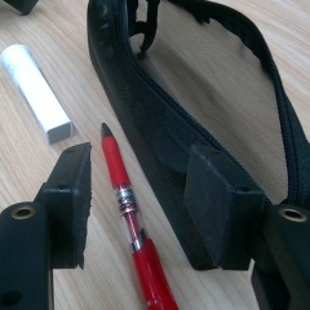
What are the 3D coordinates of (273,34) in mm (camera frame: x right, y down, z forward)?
(130, -135, 336)

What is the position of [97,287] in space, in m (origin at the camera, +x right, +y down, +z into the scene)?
(-0.032, 0.073, 0.151)

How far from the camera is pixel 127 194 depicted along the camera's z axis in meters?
0.175

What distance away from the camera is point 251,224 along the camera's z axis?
79mm

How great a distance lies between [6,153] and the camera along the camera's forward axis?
0.184 m

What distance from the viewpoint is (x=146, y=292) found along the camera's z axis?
149 mm

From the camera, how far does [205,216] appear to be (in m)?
0.091

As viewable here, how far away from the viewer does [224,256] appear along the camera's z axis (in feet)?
0.270

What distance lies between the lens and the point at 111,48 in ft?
0.573

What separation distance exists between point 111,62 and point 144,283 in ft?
0.431

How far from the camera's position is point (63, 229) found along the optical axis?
72 millimetres

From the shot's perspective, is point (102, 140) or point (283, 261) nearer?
point (283, 261)

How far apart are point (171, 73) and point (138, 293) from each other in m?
0.190

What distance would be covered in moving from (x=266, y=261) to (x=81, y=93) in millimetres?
196

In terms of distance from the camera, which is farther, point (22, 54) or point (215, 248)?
point (22, 54)

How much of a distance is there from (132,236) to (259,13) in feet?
1.055

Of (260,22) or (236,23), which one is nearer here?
(236,23)
